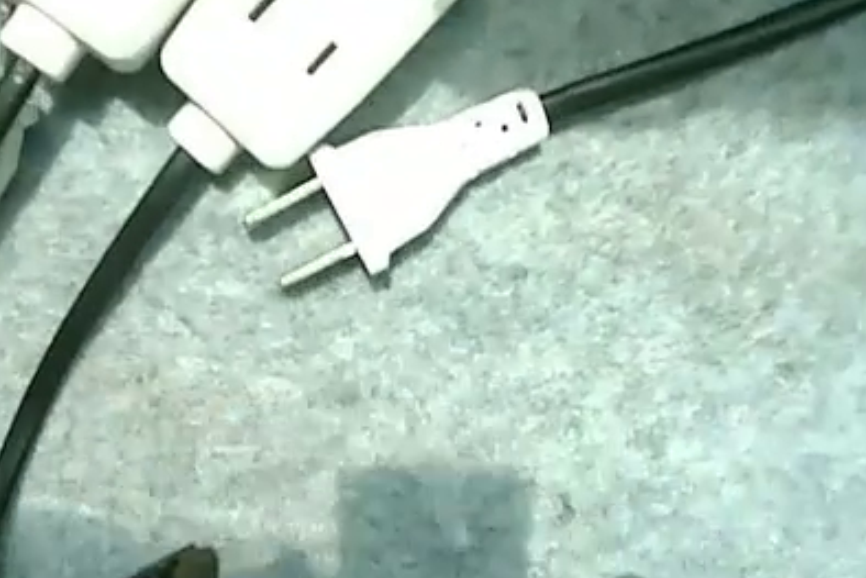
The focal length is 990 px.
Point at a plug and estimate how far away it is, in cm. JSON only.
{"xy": [416, 181], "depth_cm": 17.1}
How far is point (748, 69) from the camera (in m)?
0.172
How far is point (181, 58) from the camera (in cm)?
15.3
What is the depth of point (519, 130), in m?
0.174
